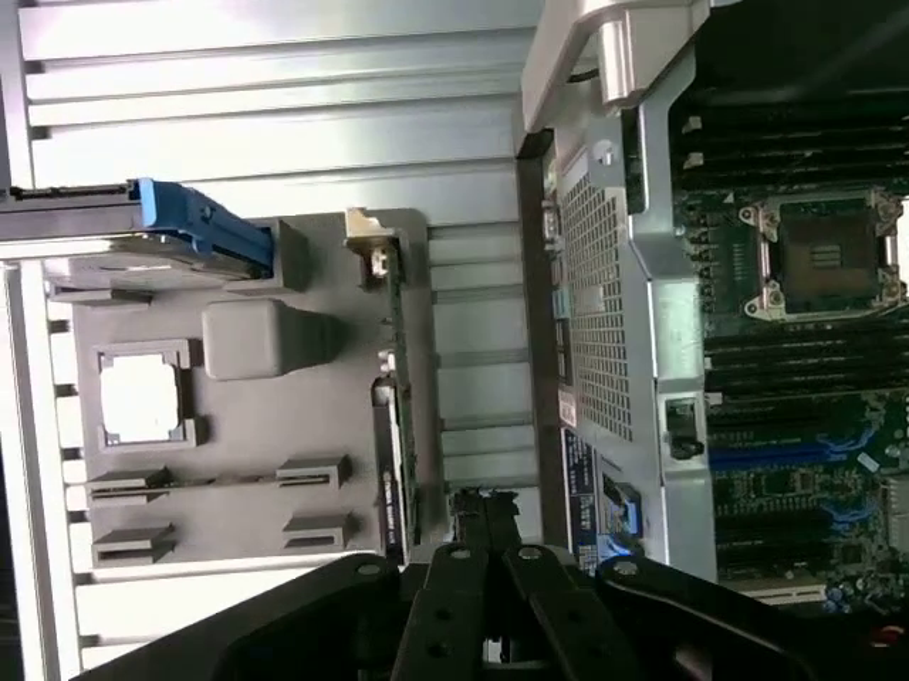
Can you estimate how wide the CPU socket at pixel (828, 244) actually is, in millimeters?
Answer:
About 80 mm, judging by the image.
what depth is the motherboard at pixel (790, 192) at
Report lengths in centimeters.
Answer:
Maybe 32.8 cm.
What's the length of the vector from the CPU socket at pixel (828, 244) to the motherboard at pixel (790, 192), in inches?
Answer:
roughly 1.5 in
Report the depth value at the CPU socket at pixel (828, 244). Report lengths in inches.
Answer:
It's about 12.9 in away.
